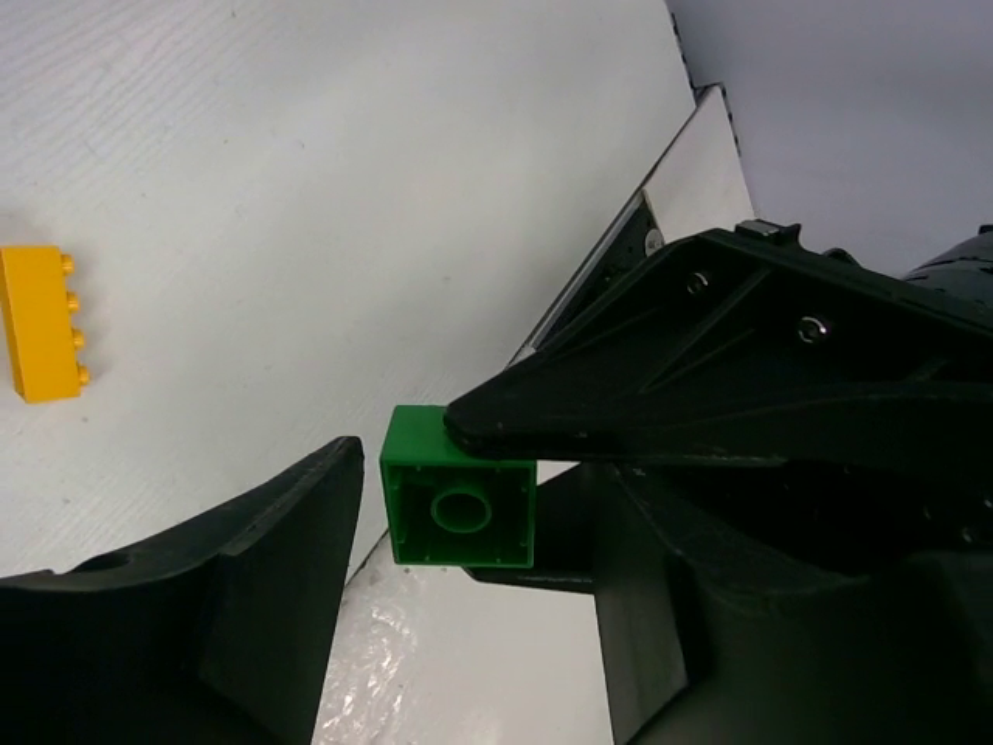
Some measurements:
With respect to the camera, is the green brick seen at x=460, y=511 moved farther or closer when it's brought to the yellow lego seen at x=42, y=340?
Farther
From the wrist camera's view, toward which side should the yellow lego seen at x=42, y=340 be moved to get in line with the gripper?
Right
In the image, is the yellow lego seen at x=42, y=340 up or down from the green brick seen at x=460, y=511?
Up
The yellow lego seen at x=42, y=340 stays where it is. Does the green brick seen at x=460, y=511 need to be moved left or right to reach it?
Left
